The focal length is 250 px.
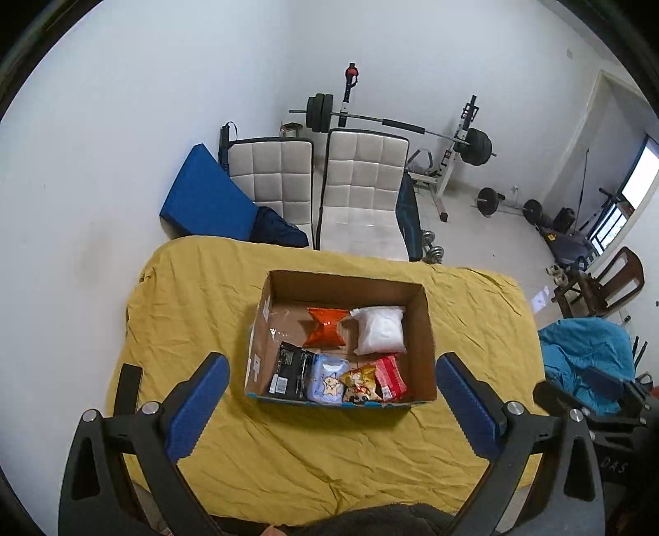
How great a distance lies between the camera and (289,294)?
564 mm

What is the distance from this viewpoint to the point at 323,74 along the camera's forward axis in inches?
56.71

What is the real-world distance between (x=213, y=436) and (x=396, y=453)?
36.6 cm

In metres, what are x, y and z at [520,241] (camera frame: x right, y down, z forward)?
(1.934, -0.391, 2.037)

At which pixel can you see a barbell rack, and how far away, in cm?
(461, 136), 161.0 cm

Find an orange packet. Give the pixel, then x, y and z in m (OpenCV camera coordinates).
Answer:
[325,328], at (-0.010, 0.096, 0.499)

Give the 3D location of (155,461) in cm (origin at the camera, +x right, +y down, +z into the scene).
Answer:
(-4.8, 5.0, 4.3)

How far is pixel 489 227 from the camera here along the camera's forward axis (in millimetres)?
2065

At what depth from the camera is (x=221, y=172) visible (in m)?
0.794

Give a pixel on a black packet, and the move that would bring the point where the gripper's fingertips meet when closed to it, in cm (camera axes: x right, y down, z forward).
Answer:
(290,371), offset (-7.8, 14.4, 33.7)

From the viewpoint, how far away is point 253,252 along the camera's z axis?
2.166 feet

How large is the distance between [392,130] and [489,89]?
1015 mm

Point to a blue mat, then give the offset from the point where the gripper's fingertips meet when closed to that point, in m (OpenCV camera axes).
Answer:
[206, 193], offset (-0.415, -0.322, 0.608)

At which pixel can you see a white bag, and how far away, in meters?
(380, 330), 0.499 meters

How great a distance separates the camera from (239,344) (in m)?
0.511

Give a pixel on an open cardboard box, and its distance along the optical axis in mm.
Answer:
(426, 330), 478 mm

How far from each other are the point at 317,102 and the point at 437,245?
4.517 feet

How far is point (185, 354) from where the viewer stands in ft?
1.553

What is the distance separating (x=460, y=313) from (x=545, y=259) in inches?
92.83

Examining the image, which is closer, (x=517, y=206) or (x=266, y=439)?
(x=266, y=439)

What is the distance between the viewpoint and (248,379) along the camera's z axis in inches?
15.23

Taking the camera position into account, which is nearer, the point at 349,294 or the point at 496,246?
the point at 349,294

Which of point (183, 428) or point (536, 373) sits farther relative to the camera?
point (536, 373)
